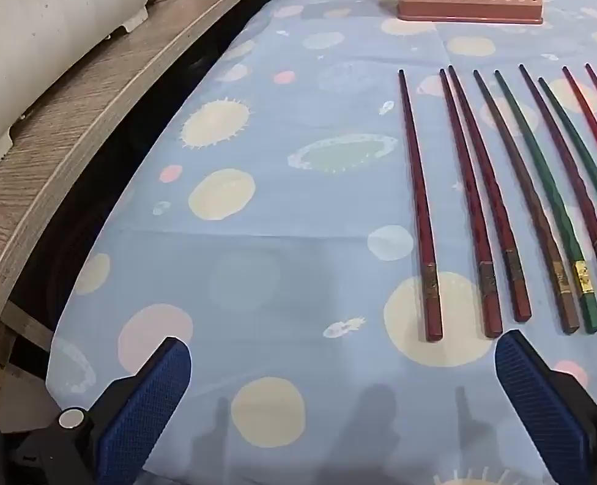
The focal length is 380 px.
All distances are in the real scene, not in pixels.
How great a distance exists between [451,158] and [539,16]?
12.04 inches

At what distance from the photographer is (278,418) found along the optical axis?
158 mm

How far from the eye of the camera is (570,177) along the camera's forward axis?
0.195 metres

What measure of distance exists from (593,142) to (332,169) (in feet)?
0.652

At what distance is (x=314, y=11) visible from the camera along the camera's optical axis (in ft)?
1.417

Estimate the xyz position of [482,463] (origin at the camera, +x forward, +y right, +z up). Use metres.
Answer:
(0.124, 0.074, -0.095)

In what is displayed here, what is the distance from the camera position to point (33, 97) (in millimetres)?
270

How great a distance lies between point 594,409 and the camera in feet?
0.196

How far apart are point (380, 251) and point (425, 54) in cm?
22.9

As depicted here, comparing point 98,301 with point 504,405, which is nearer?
point 504,405

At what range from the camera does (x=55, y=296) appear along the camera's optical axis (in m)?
0.485

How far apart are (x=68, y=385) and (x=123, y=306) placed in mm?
65

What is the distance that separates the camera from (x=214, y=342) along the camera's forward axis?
18.8 centimetres

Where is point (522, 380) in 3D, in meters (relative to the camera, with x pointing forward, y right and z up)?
(0.088, 0.062, -0.040)

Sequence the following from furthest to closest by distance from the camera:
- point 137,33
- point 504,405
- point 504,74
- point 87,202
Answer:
1. point 87,202
2. point 137,33
3. point 504,74
4. point 504,405

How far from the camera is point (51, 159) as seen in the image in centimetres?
22.2

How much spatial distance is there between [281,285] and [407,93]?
0.618ft

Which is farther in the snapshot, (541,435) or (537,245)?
(537,245)

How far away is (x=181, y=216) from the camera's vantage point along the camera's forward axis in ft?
0.818

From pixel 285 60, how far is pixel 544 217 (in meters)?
0.288

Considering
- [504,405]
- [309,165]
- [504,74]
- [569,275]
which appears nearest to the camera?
[504,405]

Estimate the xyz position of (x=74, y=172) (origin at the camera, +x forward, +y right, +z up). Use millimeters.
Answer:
(225, -157, 46)
